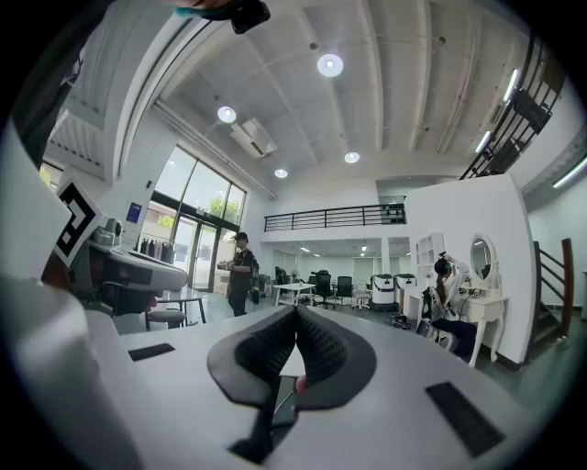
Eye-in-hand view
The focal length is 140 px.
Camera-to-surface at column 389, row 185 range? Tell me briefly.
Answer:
About 18.0 feet from the camera.
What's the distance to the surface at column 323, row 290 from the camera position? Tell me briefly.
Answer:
Depth: 13.9 feet.
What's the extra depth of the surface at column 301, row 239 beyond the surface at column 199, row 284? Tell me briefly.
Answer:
5.4 feet, approximately.
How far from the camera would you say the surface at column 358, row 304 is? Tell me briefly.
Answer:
That's 12.8 feet.
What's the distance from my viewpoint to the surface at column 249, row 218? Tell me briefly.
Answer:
18.8 feet, roughly.
